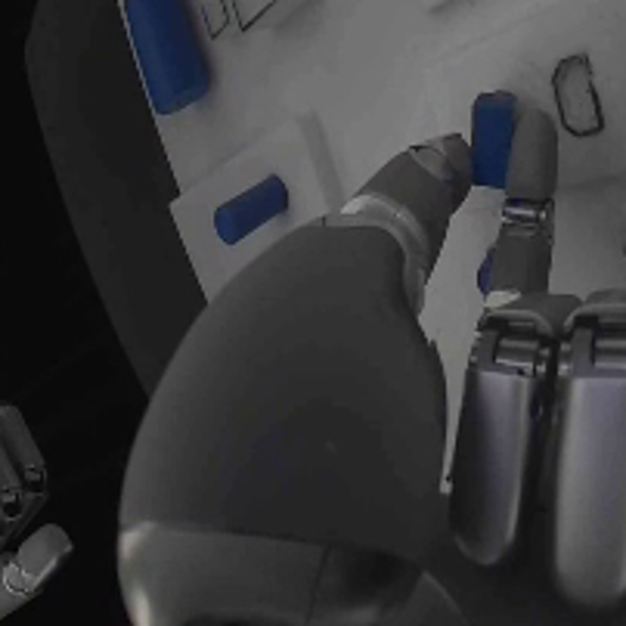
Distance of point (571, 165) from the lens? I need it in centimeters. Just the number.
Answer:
12.0
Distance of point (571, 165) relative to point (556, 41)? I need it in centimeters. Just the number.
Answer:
3.5
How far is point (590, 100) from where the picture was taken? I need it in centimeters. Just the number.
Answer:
10.6
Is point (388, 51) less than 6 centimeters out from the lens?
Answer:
No
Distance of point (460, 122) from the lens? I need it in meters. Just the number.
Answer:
0.140
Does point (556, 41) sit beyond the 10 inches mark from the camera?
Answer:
No
